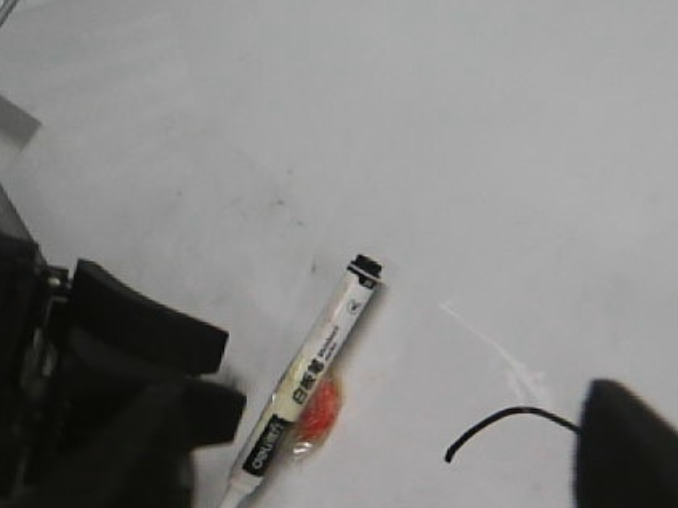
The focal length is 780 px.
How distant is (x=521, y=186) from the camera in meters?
0.33

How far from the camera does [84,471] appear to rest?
89mm

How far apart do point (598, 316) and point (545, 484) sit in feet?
0.21

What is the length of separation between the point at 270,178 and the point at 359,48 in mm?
87

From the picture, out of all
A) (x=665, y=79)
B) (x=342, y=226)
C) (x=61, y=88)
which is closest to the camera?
(x=665, y=79)

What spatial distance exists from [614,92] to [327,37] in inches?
7.36

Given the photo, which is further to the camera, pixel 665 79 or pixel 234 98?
pixel 234 98

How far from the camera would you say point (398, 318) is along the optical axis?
1.154 feet

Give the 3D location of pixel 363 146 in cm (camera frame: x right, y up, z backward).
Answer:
(1.2, 5.5, -40.0)

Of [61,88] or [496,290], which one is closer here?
[496,290]

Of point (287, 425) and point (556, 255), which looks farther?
point (287, 425)

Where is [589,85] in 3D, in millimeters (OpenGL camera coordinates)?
(105, 71, -323)

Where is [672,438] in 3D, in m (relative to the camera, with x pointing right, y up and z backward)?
(0.039, -0.021, -0.090)

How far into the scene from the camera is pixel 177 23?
556 millimetres

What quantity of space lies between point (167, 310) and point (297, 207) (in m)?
0.10

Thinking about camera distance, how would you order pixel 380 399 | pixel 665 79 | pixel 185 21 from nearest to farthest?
pixel 665 79 < pixel 380 399 < pixel 185 21

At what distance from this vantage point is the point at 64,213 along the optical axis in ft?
1.87

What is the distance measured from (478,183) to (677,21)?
10.4 cm

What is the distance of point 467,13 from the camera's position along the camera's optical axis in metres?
0.38

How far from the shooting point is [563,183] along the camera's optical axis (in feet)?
1.04

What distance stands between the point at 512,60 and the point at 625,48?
55 millimetres

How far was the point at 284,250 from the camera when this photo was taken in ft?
1.36

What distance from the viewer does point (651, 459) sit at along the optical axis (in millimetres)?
88
